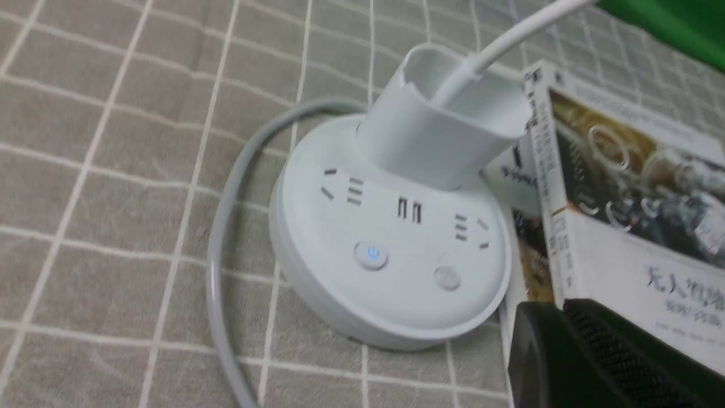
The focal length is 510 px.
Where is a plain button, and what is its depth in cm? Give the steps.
Pixel: (371, 253)
Edge pixels: (353, 251), (387, 259)
Size in the image = sqrt((387 - 353)^2 + (259 - 251)^2) = 35 px
Physical size: about 1.6 cm
Distance from the camera = focal length * physical size / size in the image = 510 * 1.6 / 35 = 23.3 cm
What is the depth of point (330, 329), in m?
0.243
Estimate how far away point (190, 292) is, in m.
0.221
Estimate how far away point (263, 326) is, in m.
0.230
